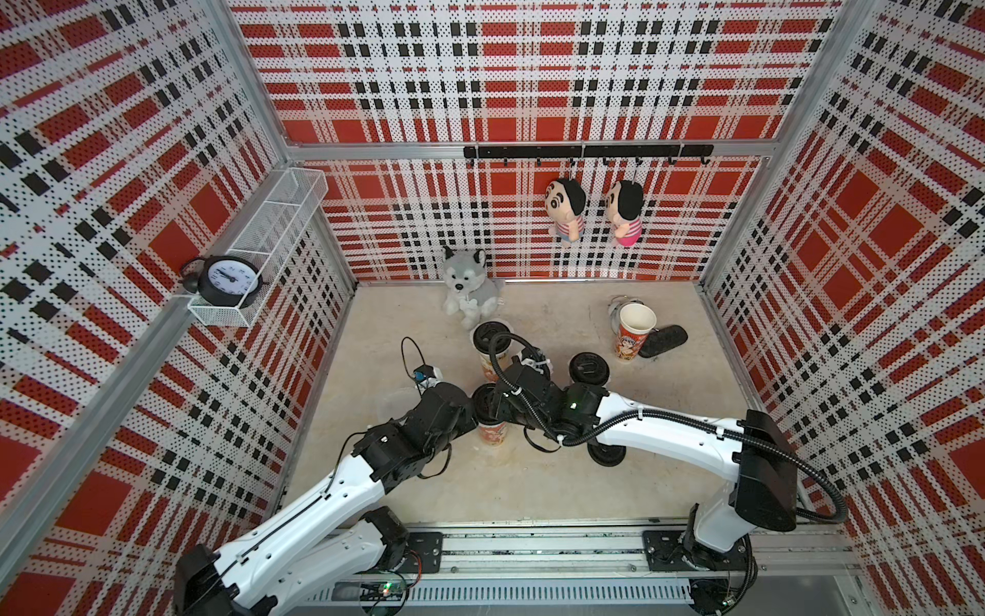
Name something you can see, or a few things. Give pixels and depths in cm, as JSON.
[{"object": "black lid", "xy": [592, 364], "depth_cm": 82.3}, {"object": "white wire basket shelf", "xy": [245, 279], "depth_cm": 67.6}, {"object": "black round clock", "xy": [228, 281], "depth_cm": 65.2}, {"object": "grey white husky plush", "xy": [472, 292], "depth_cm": 105.0}]
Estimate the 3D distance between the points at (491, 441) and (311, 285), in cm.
67.2
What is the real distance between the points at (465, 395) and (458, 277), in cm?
47.3
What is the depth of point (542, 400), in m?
0.575
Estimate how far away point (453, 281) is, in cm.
101.8
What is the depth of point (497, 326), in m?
0.897
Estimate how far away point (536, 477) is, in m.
0.840
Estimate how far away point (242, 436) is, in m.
0.782
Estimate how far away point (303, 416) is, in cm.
99.3
